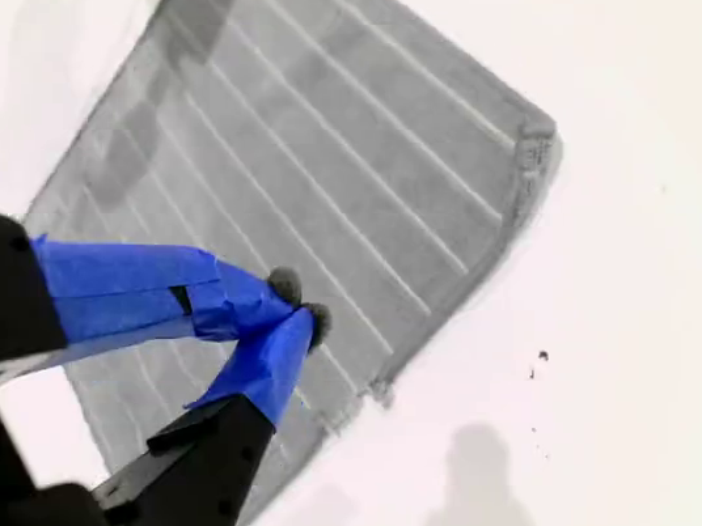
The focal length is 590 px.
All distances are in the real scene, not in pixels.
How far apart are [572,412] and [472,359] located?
4.3 cm

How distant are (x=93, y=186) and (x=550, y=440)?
1.135ft

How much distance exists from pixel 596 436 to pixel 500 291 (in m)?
0.06

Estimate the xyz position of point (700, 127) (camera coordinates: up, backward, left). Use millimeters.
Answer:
(48, -211, -124)

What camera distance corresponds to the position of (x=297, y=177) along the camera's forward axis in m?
0.31

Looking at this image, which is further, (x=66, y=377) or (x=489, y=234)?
(x=66, y=377)

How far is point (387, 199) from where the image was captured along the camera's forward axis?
0.28 m

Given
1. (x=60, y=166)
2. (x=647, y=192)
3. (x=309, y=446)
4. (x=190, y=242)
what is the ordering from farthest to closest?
(x=60, y=166) → (x=190, y=242) → (x=309, y=446) → (x=647, y=192)

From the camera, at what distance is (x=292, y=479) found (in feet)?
0.92

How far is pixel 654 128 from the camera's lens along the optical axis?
0.22m

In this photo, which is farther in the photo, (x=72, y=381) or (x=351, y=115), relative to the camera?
(x=72, y=381)

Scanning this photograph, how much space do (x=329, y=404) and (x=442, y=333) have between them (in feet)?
0.21

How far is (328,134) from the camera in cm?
30.5

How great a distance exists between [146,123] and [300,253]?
0.17m

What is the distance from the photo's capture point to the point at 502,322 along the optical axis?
9.36 inches

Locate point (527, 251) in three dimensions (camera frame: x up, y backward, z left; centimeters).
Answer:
(0.4, -23.7, -7.1)

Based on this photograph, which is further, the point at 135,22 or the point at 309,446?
the point at 135,22

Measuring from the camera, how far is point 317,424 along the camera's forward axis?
277mm

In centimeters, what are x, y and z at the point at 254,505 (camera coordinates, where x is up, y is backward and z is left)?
(-11.8, -29.0, 4.7)

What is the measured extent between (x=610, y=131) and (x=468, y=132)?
0.192ft

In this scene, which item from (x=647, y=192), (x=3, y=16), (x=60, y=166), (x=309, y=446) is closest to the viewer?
(x=647, y=192)

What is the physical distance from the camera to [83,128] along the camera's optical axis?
441 millimetres

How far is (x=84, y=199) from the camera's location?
0.42 meters
